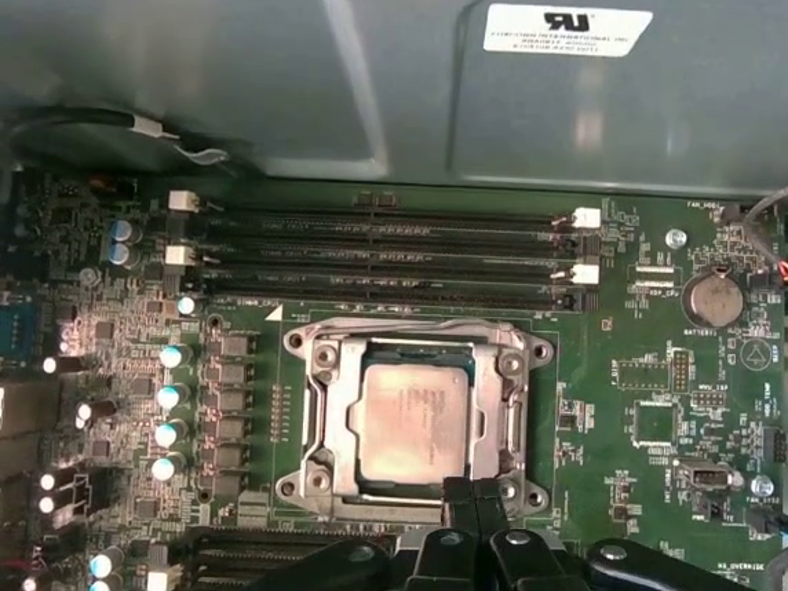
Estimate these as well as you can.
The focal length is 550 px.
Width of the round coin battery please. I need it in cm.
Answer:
It measures about 2.3 centimetres.
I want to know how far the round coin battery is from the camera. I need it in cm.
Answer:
Maybe 20.7 centimetres.
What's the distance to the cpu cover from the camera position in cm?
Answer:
20.2 centimetres from the camera.
